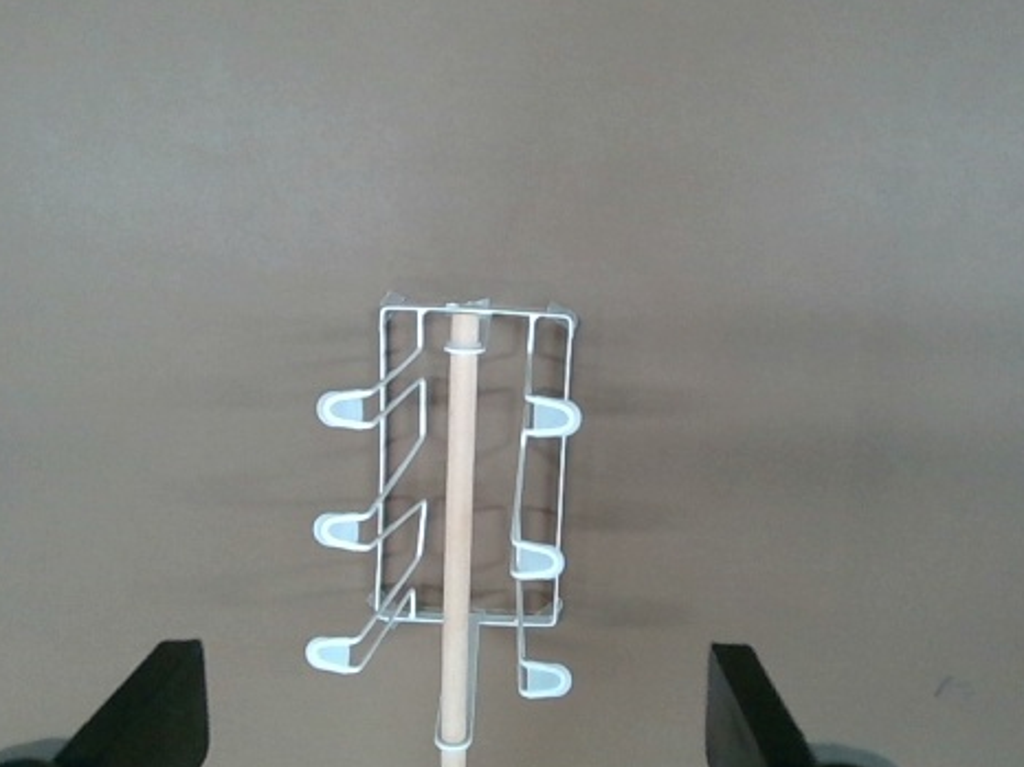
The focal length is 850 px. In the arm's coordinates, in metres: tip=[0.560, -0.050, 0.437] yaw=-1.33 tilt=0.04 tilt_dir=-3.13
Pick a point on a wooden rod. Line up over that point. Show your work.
Wooden rod: pixel (466, 324)
Spot straight below the gripper: (501, 384)
Error right in the picture ≈ -0.011 m
Error up in the picture ≈ 0.054 m
Picture right, in the arm's axes = (cos(yaw), sin(yaw)) = (cos(-1.33), sin(-1.33)) = (0.238, -0.971)
Picture up, in the arm's axes = (-sin(yaw), cos(yaw)) = (0.971, 0.238)
Move = error right × picture right + error up × picture up = -0.011 × (0.238, -0.971) + 0.054 × (0.971, 0.238) = (0.050, 0.024) m
Target = tip + move = (0.560, -0.050) + (0.050, 0.024) = (0.610, -0.026) m
Length of the move = √(0.050² + 0.024²) = 0.055 m
Lined up before moving (within 0.02 m)? 0.055 ≥ 0.02, so no
